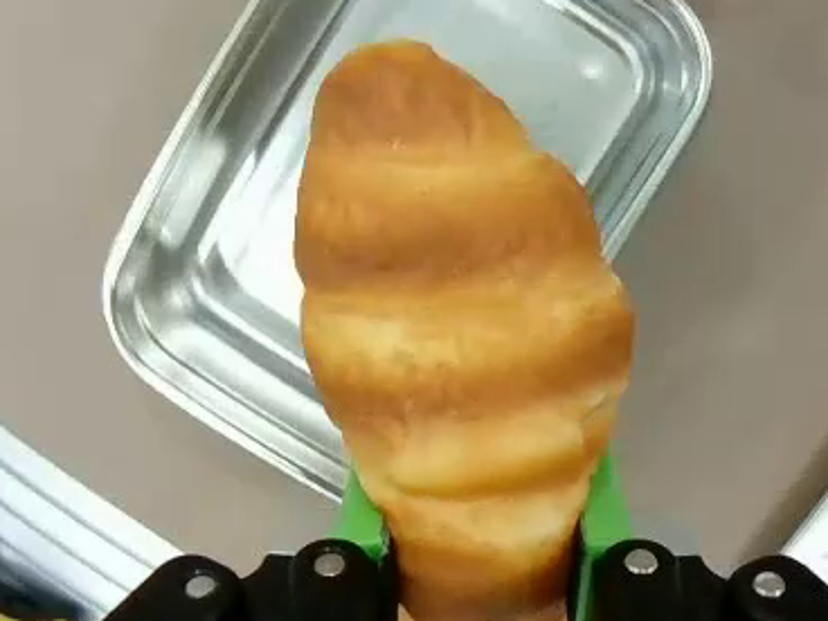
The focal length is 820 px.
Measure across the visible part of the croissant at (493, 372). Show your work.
Actual span ≈ 4.4 cm
Edges: (325, 408), (633, 343)
Span in pixels = √((633 − 325)² + (408 − 343)²) = 315 px
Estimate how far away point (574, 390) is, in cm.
10.6
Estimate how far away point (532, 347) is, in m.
0.104
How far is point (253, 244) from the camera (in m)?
0.283
